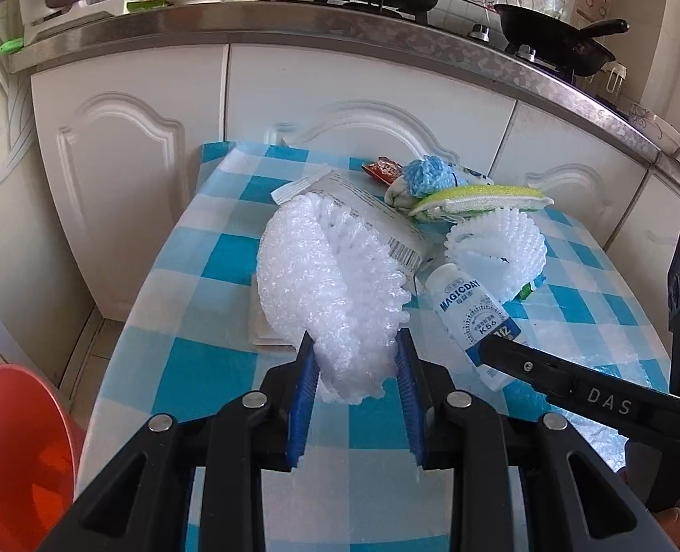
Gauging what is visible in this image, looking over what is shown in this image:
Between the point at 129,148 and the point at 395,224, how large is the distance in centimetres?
42.9

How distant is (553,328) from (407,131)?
319 mm

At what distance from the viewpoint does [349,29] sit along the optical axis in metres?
0.289

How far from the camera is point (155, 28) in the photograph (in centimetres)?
26.0

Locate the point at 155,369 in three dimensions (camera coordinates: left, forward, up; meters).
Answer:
(0.113, 0.166, -0.058)

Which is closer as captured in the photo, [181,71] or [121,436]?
[121,436]

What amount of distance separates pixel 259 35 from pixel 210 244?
0.274 metres

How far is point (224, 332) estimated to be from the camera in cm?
19.8

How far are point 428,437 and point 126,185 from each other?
1.853 ft

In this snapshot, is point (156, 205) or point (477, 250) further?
point (156, 205)

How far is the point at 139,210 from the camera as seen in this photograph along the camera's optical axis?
475 mm

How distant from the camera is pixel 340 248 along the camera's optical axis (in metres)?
0.124

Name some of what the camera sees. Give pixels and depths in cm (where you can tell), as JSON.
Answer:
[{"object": "red bin", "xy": [2, 461]}, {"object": "blue scrubber", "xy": [428, 174], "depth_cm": 27.0}, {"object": "white foam fruit net", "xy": [331, 294]}]

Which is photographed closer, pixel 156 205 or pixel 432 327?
pixel 432 327

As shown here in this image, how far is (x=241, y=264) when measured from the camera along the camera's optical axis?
0.801 ft

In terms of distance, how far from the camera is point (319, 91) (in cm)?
36.7

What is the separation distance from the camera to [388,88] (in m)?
0.365

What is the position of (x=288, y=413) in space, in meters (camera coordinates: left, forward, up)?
(0.014, 0.077, -0.036)
